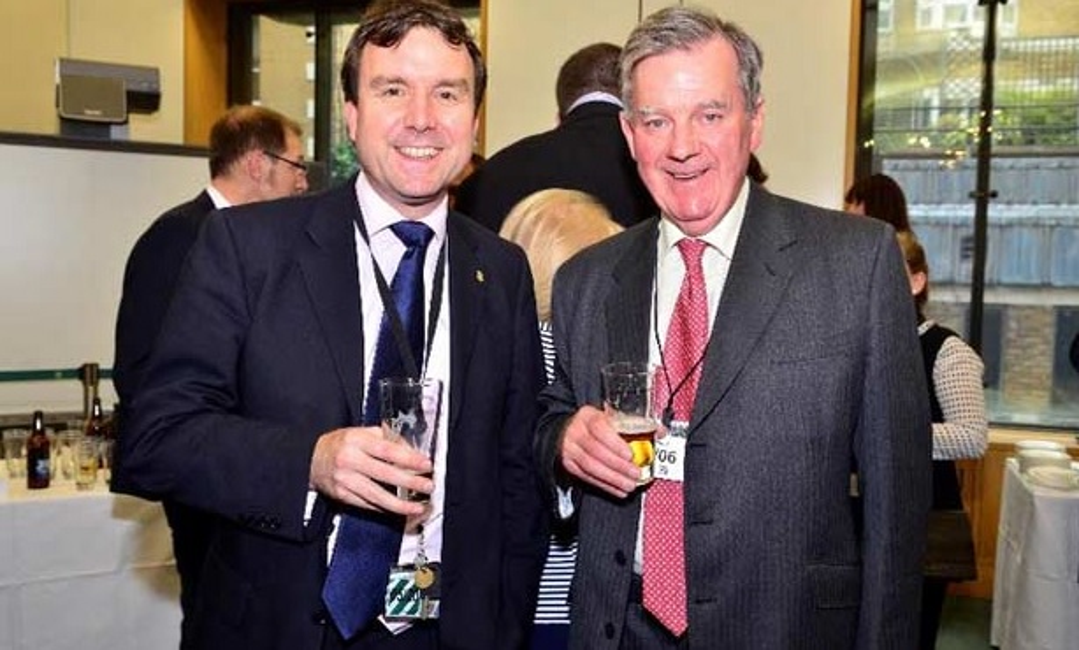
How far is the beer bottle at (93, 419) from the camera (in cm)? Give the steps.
Edge pixels: (99, 397), (91, 437)
True size ≈ 15.1 cm
Size in the image = √((99 − 91)² + (437 − 397)²) = 41 px
Focal length ≈ 1060 px
Depth = focal length × true size / size in the image = 1060 × 15.1 / 41 = 390.4 cm
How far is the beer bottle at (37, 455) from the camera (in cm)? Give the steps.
Edge pixels: (38, 410), (39, 489)
True size ≈ 25.0 cm
Size in the image = √((39 − 38)² + (489 − 410)²) = 79 px
Depth = focal length × true size / size in the image = 1060 × 25.0 / 79 = 335.4 cm
